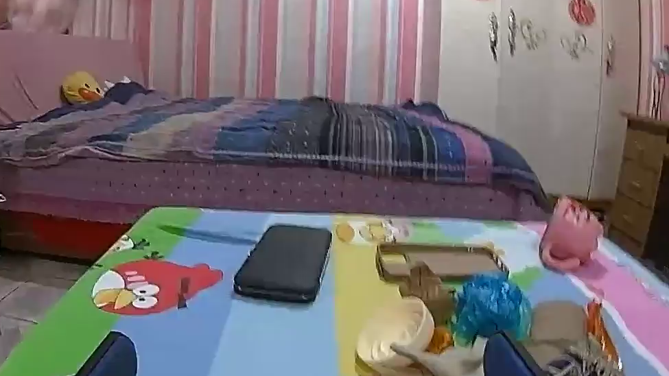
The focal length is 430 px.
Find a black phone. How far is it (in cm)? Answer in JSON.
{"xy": [286, 265], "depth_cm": 43.6}
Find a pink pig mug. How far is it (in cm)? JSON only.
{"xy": [572, 234], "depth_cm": 46.2}
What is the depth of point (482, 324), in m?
0.32
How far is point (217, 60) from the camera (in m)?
3.10
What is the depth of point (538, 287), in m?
0.42
